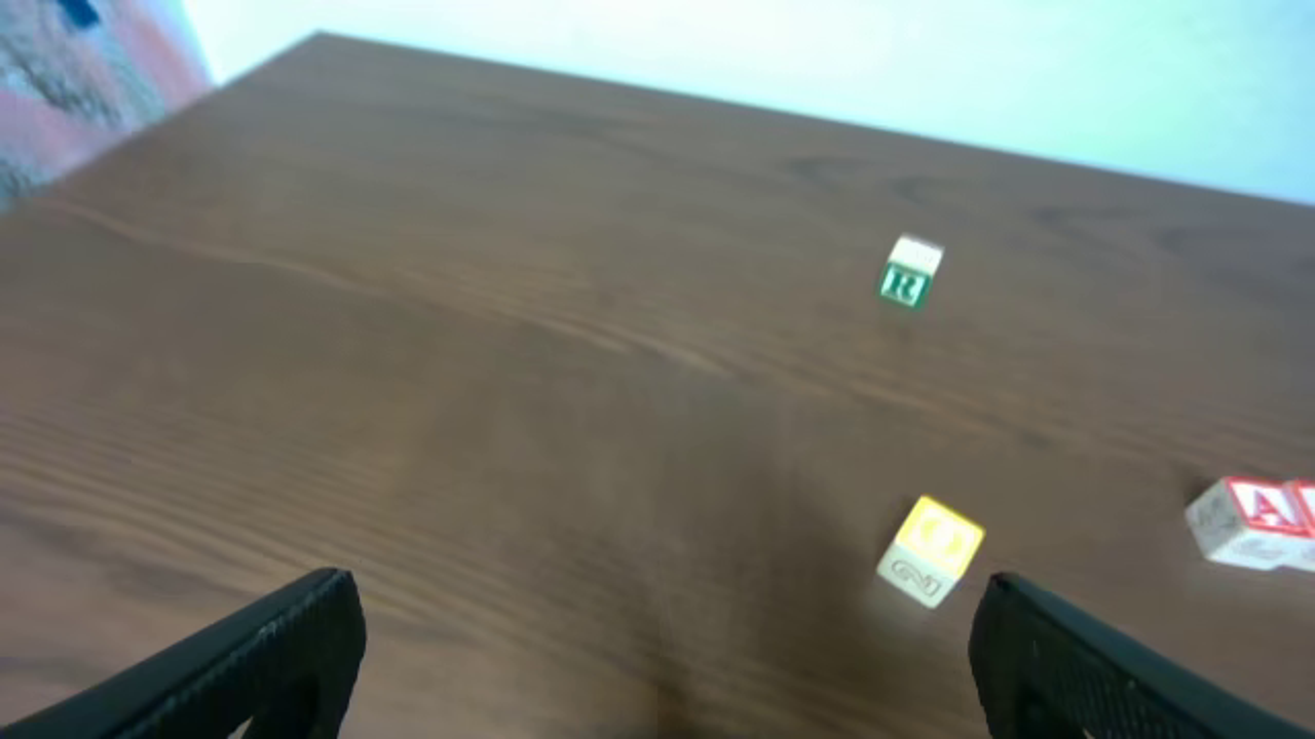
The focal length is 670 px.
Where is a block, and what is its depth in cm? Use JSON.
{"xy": [937, 540], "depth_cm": 28.8}
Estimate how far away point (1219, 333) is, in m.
0.44
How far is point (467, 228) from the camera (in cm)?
47.3
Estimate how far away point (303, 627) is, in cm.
8.1
